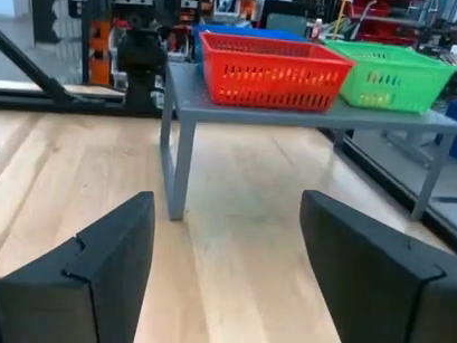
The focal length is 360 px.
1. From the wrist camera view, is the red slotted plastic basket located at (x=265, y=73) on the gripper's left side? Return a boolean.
False
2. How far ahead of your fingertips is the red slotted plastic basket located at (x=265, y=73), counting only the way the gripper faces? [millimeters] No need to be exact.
276 millimetres.
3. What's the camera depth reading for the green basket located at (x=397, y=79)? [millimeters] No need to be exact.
396 millimetres.
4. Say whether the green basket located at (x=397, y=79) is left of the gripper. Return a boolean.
False
